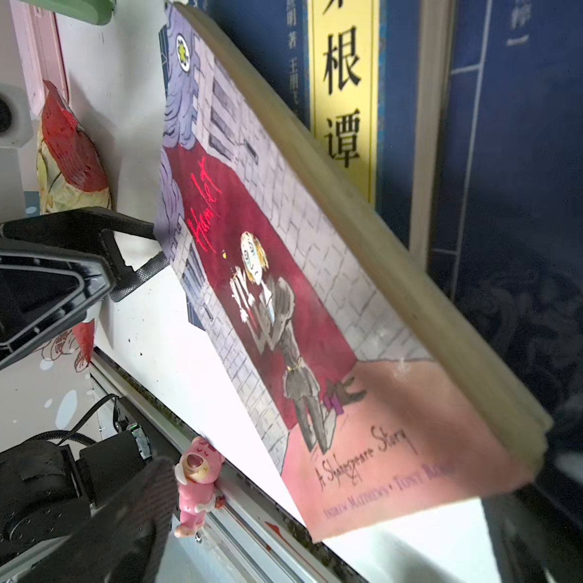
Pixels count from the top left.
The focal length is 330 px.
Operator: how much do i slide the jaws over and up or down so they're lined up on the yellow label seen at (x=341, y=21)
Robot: Right by 6 millimetres; up by 111 millimetres
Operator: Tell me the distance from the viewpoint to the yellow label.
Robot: 104 millimetres
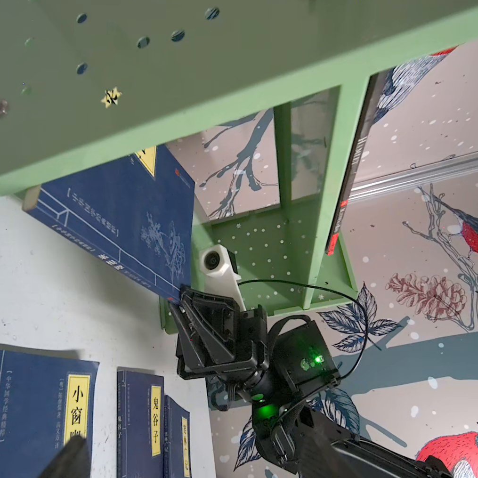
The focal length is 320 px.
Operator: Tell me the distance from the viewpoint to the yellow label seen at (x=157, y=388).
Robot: 513 millimetres
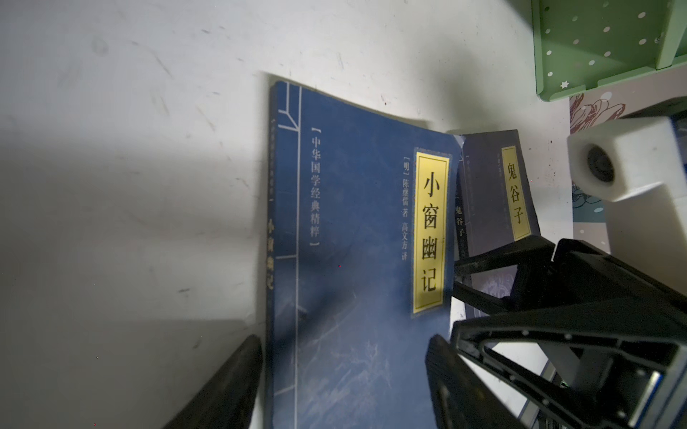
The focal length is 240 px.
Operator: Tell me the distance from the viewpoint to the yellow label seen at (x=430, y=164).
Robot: 153 millimetres
